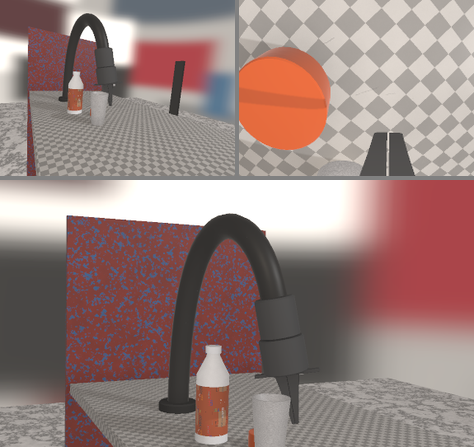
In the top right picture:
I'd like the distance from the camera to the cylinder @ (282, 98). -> 11.0 centimeters.
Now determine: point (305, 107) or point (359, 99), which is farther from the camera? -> Point (359, 99).
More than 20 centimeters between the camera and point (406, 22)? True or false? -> False.
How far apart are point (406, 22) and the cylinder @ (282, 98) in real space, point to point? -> 8.6 centimeters.
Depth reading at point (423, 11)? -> 12.0 centimeters.
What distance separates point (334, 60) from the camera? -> 13.1 centimeters.
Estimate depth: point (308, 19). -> 12.1 centimeters.
